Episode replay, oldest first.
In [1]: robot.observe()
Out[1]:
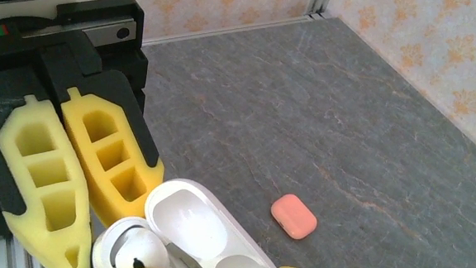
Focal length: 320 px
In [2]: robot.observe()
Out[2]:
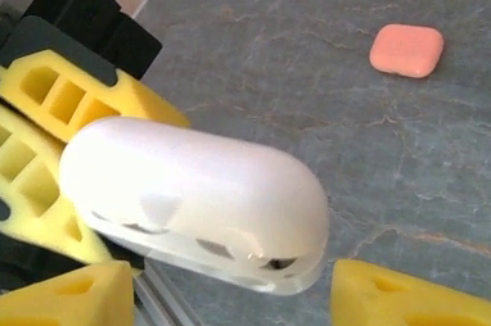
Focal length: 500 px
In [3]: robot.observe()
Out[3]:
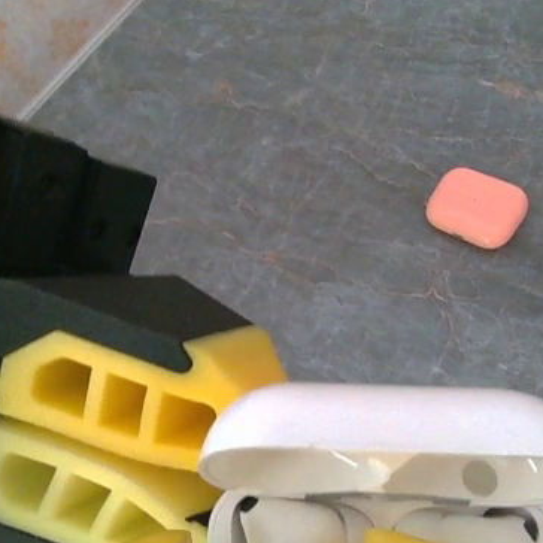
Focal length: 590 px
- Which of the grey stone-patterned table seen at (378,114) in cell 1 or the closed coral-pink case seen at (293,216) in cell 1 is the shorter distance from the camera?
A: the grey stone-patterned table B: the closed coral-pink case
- B
